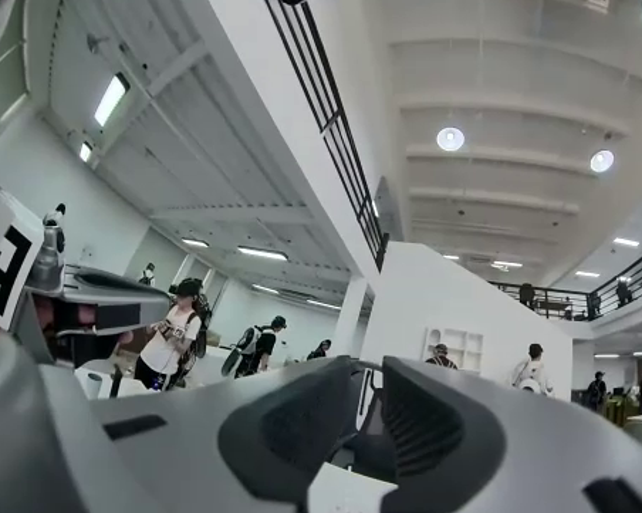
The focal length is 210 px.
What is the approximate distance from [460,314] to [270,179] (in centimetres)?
403.8

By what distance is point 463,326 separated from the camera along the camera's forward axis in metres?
3.415

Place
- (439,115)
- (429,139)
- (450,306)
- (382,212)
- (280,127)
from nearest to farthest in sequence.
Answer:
1. (280,127)
2. (450,306)
3. (439,115)
4. (429,139)
5. (382,212)

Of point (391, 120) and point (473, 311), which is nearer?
point (473, 311)

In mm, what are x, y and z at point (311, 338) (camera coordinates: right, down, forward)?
(-375, 2851, 7298)

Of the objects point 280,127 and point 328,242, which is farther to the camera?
point 328,242

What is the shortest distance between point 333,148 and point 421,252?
10.341 feet

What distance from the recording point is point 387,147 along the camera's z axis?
4.222 meters

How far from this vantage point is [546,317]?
408.1 centimetres

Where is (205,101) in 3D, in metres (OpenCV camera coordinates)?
(-1.216, -1.502, 1.805)

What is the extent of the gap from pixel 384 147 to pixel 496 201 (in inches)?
173.26

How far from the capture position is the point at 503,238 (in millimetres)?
6577

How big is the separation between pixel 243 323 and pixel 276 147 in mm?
7787

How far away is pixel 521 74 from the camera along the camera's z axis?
7.781ft

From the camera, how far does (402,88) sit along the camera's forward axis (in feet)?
13.341

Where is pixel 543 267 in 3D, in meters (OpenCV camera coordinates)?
(9.850, 0.591, 6.503)

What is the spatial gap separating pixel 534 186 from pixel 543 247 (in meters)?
3.489

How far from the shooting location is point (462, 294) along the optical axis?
370.5cm

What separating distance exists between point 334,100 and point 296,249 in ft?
9.235

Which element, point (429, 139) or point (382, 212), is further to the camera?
point (382, 212)

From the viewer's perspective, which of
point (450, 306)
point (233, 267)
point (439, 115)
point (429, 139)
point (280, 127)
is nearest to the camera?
point (280, 127)

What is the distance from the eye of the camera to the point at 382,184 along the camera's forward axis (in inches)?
210.67

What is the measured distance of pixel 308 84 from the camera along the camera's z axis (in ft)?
6.606
